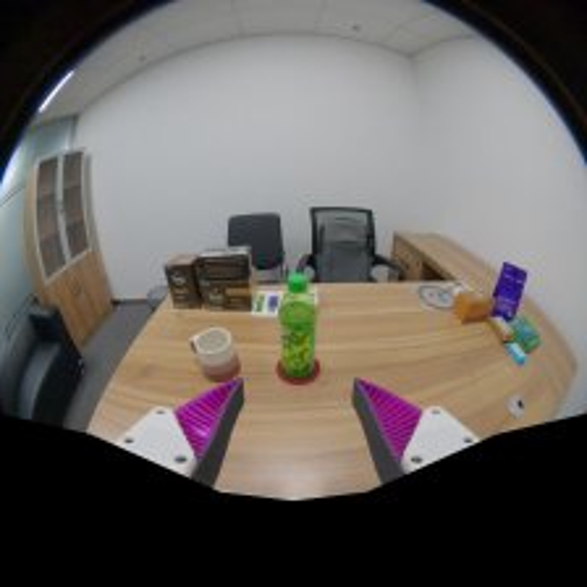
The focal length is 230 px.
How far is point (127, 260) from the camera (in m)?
1.780
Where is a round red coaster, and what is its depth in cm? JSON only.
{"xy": [281, 373], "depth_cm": 42.7}
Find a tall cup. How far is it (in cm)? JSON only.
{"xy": [213, 362], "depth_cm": 38.7}
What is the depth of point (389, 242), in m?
1.779
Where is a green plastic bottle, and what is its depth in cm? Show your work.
Pixel: (297, 307)
Edges: (281, 324), (313, 324)
Apparent span = 313 - 281 = 32 px
Physical span ≈ 4.9 cm
Depth = focal length · physical span / apparent span = 230 · 4.9 / 32 = 35.2 cm
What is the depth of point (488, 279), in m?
0.772
